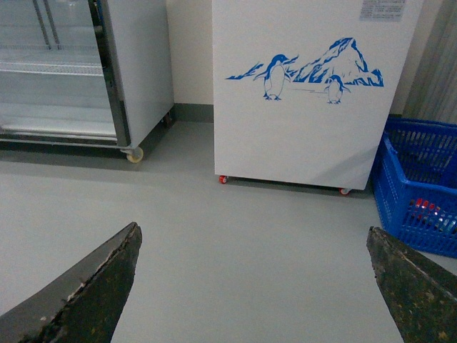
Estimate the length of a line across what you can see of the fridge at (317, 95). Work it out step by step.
True size ≈ 48.6 cm
Edges: (213, 95), (393, 95)
Apparent size = 393 - 213 = 180 px
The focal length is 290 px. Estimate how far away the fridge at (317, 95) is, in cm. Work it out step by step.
Depth = focal length · true size / apparent size = 290 · 48.6 / 180 = 78.3 cm
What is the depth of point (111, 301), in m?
0.080
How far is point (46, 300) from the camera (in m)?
0.064
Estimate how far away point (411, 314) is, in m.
0.079
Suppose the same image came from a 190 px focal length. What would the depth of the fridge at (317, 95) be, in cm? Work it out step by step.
Depth = focal length · true size / apparent size = 190 · 48.6 / 180 = 51.3 cm
